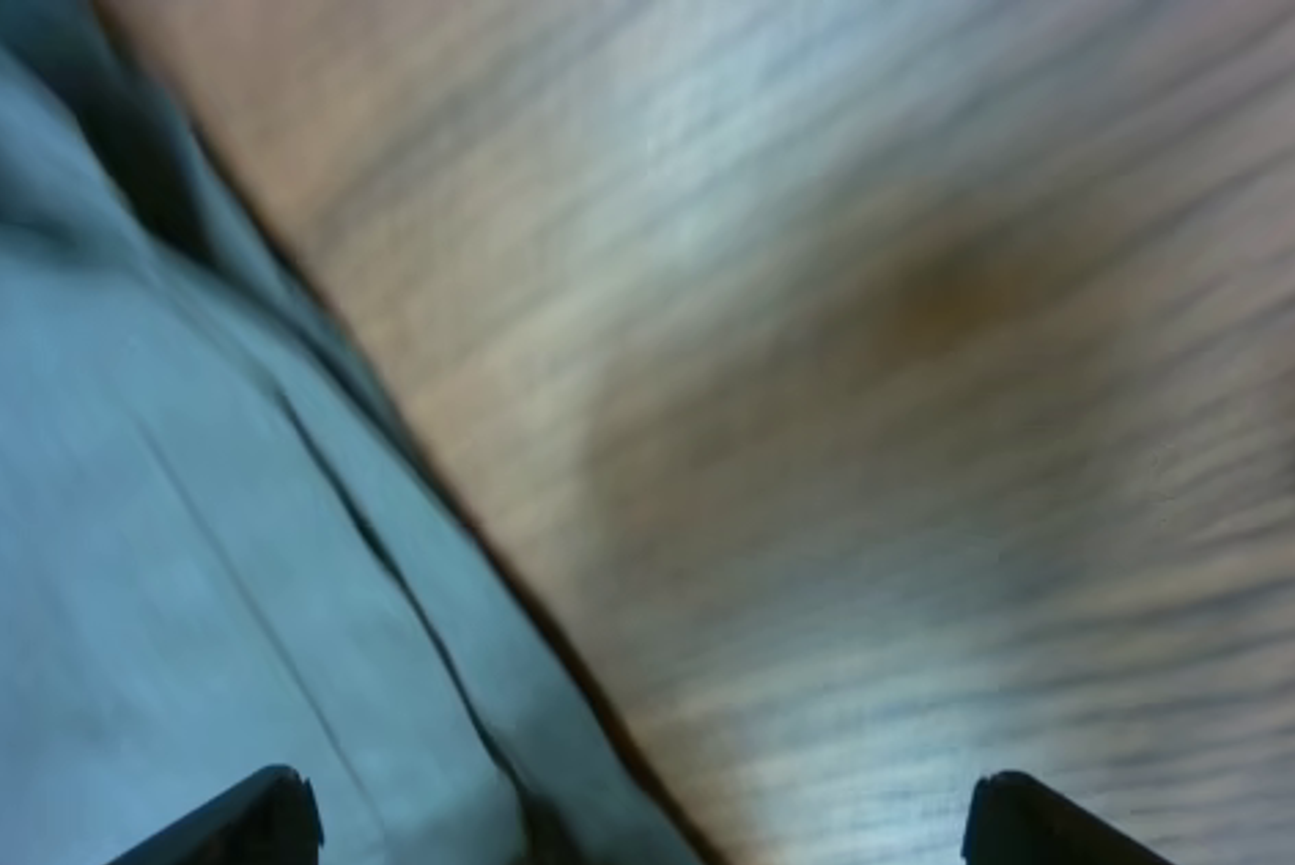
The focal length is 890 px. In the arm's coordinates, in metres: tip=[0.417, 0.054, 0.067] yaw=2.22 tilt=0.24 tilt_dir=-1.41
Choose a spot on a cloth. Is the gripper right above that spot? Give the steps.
Cloth: pixel (138, 589)
Going straight down, the gripper lands at: (726, 554)
Error right in the image ≈ -0.132 m
Error up in the image ≈ -0.022 m
Image right, in the arm's axes = (cos(yaw), sin(yaw)) = (cos(2.22), sin(2.22)) = (-0.605, 0.797)
Image up, in the arm's axes = (-sin(yaw), cos(yaw)) = (-0.797, -0.605)
Move = error right · image right + error up · image up = -0.132 · (-0.605, 0.797) + (-0.022) · (-0.797, -0.605) = (0.097, -0.092) m
Goal = tip + move = (0.417, 0.054) + (0.097, -0.092) = (0.514, -0.038) m
Length of the move = √(0.097² + (-0.092)²) = 0.134 m
Lined up (within 0.02 m)? 0.134 ≥ 0.02, so no
